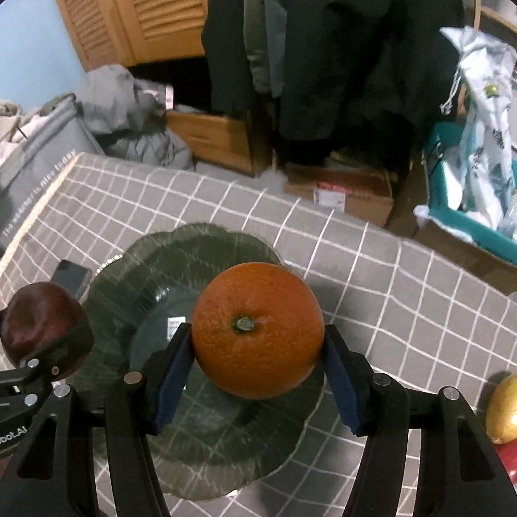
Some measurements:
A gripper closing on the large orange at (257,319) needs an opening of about 0.055 meters.
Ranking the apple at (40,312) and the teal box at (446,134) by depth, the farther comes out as the teal box.
